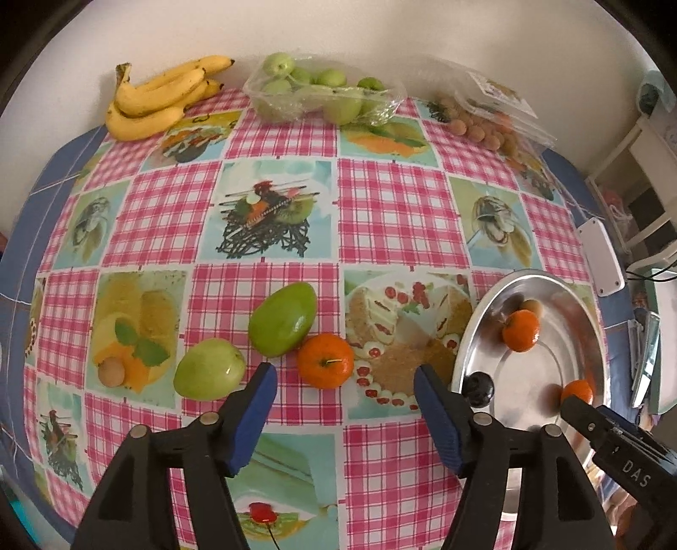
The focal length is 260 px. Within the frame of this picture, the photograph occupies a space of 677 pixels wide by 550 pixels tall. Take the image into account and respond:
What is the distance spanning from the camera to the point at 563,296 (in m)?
0.200

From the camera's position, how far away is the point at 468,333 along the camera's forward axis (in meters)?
0.166

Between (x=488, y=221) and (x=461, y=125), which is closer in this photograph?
(x=488, y=221)

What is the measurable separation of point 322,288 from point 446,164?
215 mm

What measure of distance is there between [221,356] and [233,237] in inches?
4.28

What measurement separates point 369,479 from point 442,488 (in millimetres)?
64

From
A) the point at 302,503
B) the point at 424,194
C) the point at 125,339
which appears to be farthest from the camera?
the point at 424,194

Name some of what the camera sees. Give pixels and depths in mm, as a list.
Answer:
- loose orange tangerine (324, 360): 155 mm

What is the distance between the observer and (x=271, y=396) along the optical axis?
0.100 m

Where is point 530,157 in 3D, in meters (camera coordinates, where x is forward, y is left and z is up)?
(0.319, -0.330, 0.247)

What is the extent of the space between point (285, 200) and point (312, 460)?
21.7 cm

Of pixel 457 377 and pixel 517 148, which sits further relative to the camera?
pixel 517 148

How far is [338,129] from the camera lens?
0.261m

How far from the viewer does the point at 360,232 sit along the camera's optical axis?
221mm

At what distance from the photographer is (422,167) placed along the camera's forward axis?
10.02 inches

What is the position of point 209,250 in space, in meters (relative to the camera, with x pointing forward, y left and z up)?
(0.199, 0.114, 0.040)

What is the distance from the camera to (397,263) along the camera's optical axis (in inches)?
8.39

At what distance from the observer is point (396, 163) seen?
252mm
